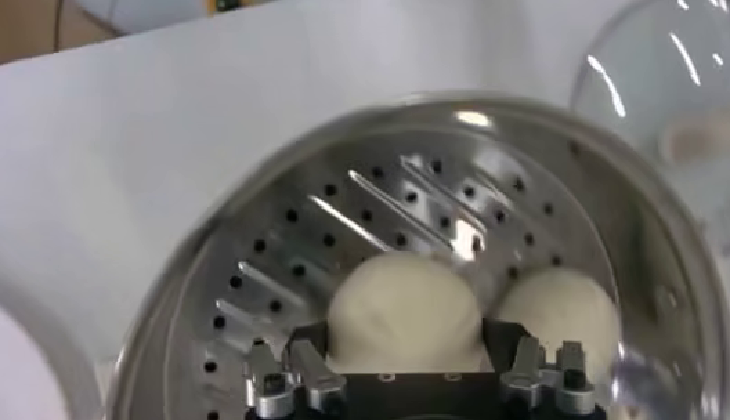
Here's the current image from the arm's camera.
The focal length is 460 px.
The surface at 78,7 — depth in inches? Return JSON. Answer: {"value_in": 32.6}
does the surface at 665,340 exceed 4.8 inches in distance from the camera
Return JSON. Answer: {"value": true}
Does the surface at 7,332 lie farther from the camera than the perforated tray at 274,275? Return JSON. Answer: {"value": true}
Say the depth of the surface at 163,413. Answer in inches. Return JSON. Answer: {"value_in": 9.0}
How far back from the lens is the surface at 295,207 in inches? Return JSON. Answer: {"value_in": 9.8}
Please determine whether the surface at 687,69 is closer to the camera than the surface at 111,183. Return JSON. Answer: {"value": false}
